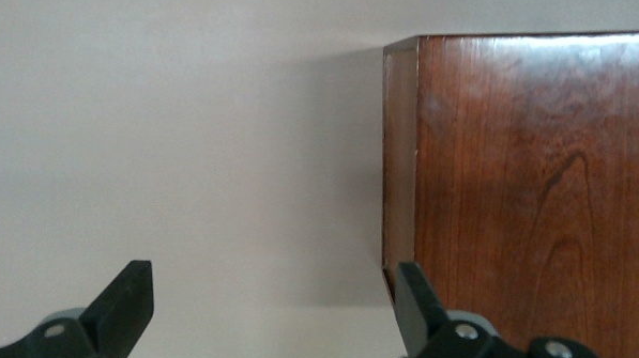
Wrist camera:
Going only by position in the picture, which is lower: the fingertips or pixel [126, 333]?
pixel [126, 333]
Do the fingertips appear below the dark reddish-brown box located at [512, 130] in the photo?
yes
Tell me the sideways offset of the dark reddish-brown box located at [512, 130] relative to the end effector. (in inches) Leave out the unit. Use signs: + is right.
+8.5
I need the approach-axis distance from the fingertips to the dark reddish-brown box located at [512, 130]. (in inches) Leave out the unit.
9.4
